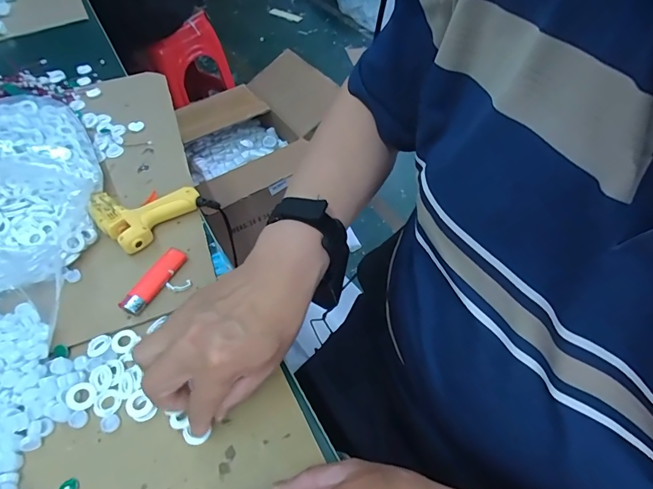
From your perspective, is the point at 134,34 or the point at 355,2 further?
the point at 355,2

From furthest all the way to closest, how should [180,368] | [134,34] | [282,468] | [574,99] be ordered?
[134,34]
[282,468]
[180,368]
[574,99]

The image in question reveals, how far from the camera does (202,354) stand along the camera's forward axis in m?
0.28

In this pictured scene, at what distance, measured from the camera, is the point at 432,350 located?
0.33m

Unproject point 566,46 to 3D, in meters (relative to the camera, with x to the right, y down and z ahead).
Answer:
(0.123, -0.102, 0.206)

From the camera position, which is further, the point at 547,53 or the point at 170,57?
the point at 170,57

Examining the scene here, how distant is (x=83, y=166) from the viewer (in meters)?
0.50

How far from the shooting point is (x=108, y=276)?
1.469 feet

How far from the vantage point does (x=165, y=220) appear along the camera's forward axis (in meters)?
0.48

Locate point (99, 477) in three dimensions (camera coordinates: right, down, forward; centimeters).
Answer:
(-18.1, 18.6, 32.0)

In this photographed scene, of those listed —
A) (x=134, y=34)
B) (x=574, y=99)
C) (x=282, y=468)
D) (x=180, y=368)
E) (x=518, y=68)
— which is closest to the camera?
(x=574, y=99)

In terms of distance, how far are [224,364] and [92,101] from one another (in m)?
0.57

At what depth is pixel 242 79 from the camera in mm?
2228

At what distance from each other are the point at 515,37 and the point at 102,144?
546mm

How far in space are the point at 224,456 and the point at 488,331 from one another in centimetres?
23.1

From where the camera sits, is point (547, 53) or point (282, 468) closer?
point (547, 53)

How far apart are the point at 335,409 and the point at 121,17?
4.338ft

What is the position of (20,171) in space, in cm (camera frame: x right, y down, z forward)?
(-37.6, -9.0, 49.4)

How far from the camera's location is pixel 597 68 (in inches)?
7.59

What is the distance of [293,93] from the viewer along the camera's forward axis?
1.20 metres

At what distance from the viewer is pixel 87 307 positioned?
1.365 feet

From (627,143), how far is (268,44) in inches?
98.56
